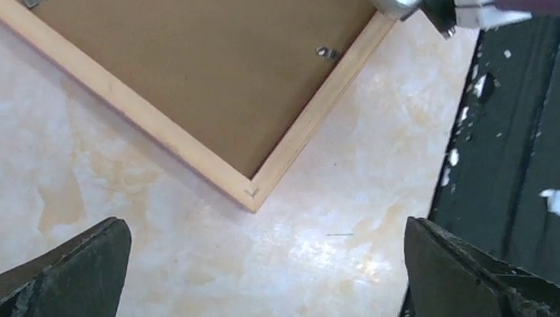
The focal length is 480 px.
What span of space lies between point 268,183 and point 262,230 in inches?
1.37

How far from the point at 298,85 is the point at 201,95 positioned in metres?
0.067

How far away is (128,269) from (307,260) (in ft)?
0.392

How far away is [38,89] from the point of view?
1.009 feet

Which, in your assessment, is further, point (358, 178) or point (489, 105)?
point (489, 105)

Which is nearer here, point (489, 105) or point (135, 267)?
point (135, 267)

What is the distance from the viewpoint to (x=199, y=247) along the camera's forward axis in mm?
319

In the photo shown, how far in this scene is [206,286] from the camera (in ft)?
1.040

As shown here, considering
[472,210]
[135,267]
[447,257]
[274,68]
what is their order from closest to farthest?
[447,257]
[135,267]
[274,68]
[472,210]

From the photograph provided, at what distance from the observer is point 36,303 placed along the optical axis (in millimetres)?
89

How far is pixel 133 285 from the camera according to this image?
1.008ft

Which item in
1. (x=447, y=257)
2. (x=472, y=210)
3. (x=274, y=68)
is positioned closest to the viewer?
(x=447, y=257)

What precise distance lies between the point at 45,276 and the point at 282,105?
24.7cm

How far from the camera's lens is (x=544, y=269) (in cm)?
36.2

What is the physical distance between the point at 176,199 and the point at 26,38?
0.464 ft

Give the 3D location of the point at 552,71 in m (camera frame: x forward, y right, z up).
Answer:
(0.381, 0.213, 0.067)

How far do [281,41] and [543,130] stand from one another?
0.213 metres

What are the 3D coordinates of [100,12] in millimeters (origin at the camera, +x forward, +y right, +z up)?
(319, -120, 97)

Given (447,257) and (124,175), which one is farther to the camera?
(124,175)

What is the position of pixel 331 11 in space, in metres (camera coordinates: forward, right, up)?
(0.346, 0.036, 0.104)

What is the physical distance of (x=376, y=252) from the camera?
1.127 ft

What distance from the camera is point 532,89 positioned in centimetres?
38.0

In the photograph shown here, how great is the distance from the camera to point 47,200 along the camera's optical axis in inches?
11.88
